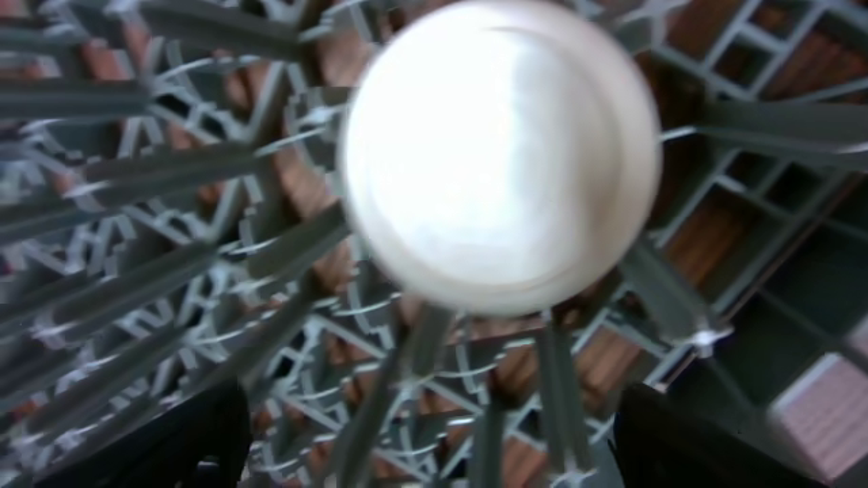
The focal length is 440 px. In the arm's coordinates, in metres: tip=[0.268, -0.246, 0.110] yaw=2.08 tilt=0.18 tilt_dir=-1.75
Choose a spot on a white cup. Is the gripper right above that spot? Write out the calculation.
White cup: pixel (501, 149)
Where the gripper would land: (464, 252)
Error right in the picture ≈ 0.012 m
Error up in the picture ≈ 0.054 m
Picture right, in the arm's axes = (cos(yaw), sin(yaw)) = (cos(2.08), sin(2.08)) = (-0.487, 0.873)
Picture up, in the arm's axes = (-sin(yaw), cos(yaw)) = (-0.873, -0.487)
Move = error right * picture right + error up * picture up = 0.012 * (-0.487, 0.873) + 0.054 * (-0.873, -0.487) = (-0.053, -0.016) m
New position = tip + move = (0.268, -0.246) + (-0.053, -0.016) = (0.215, -0.262) m
Distance to move = sqrt((-0.053)^2 + (-0.016)^2) = 0.055 m
Lined up (within 0.02 m)? 0.055 >= 0.02, so no
